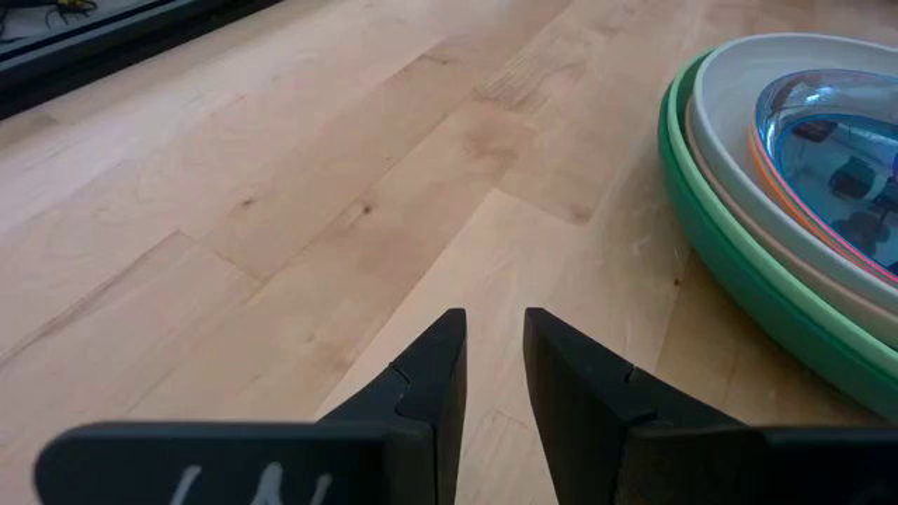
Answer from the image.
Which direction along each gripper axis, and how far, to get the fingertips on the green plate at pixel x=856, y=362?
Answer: 12.0 cm right, 2.7 cm down, 2.9 cm forward
